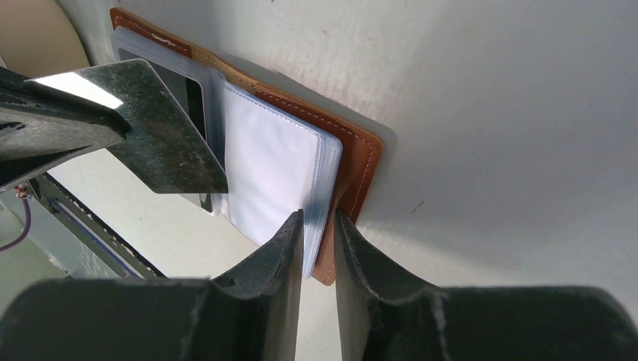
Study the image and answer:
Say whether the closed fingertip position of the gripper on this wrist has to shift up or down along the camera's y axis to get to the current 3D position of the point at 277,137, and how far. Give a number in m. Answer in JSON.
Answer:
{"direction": "up", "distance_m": 0.035}

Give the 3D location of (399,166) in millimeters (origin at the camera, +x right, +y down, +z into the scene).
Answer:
(29, -5, 122)

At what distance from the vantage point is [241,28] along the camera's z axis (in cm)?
12.8

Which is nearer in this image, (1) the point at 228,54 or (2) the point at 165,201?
(1) the point at 228,54

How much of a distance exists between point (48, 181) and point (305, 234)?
0.460 m

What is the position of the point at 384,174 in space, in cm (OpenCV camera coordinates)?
(2.4, -0.3, 12.8)

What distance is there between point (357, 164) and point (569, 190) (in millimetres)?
67

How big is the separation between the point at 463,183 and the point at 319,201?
58 mm

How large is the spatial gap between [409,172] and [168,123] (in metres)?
0.108

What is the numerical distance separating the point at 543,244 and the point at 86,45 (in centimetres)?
26.0

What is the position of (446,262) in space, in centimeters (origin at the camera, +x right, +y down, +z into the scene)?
(5.2, 3.4, 13.4)

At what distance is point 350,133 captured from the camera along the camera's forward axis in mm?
122

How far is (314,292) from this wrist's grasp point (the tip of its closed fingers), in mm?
77

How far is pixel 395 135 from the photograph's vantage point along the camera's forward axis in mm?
116

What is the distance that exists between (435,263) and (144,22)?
0.176m

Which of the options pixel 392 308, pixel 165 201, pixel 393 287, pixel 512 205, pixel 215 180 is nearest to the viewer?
pixel 392 308

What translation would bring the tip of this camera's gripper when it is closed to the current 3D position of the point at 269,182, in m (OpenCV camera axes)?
(-0.023, -0.016, 0.004)

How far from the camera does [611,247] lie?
0.096 metres

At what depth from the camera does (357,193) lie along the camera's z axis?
0.135 m

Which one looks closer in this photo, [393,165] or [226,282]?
[226,282]

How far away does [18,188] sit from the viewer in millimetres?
505

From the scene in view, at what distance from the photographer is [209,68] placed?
0.143 m

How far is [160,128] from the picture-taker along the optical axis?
0.149 metres

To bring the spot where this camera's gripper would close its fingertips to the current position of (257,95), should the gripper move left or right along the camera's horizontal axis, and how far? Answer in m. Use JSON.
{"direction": "left", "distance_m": 0.025}

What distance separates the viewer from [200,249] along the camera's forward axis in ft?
0.890

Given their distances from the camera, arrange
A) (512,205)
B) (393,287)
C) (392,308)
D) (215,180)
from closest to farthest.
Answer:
(392,308) < (393,287) < (512,205) < (215,180)
